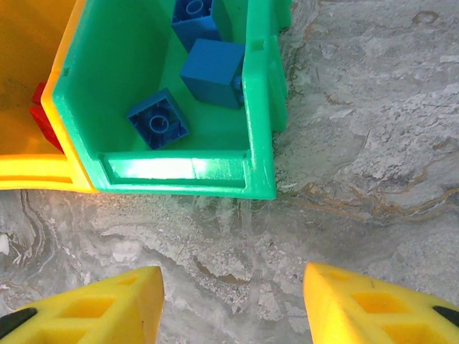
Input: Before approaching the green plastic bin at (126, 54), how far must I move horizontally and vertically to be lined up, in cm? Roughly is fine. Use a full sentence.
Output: Aligning the claw with the green plastic bin at (126, 54) in the gripper's own frame takes 7 cm to the left and 6 cm up.
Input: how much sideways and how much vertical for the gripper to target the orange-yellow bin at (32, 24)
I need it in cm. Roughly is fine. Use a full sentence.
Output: The sideways and vertical offset from the gripper's axis to the orange-yellow bin at (32, 24) is 18 cm to the left and 9 cm up.
